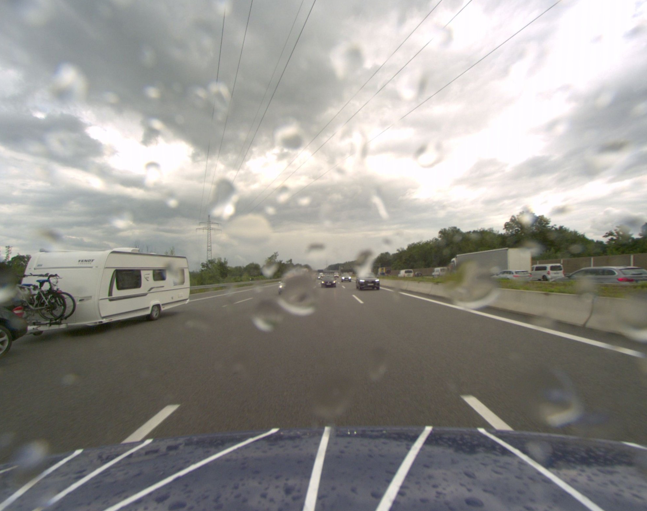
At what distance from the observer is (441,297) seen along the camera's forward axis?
56.5ft

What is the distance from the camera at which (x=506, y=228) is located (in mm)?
63784

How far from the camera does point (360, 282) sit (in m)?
29.7

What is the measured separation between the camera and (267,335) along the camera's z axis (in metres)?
8.18

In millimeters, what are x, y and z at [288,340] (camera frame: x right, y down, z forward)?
(-900, 2170, 7467)

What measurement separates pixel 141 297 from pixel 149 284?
61cm

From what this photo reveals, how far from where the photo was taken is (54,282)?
8456 millimetres

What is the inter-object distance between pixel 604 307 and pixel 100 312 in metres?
13.3

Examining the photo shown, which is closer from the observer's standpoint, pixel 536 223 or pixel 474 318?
pixel 474 318

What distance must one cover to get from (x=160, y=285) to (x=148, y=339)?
391 centimetres

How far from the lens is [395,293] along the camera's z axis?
875 inches

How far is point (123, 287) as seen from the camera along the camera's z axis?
31.6ft

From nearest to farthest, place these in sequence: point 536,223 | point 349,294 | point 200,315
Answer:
1. point 200,315
2. point 349,294
3. point 536,223

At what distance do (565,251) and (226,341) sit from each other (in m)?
66.7

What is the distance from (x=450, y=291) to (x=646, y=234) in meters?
38.7

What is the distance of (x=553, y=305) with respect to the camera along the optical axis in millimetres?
8595

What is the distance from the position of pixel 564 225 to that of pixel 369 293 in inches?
2225

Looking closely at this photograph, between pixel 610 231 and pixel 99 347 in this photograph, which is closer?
pixel 99 347

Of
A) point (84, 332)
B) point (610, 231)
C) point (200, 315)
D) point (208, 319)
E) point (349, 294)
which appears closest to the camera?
point (84, 332)

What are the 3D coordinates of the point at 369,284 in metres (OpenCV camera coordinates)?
(4.55, 2.90, 29.59)

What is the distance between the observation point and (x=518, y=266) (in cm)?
3184

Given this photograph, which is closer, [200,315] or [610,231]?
[200,315]

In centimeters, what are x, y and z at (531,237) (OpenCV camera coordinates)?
(4063, -340, 5799)
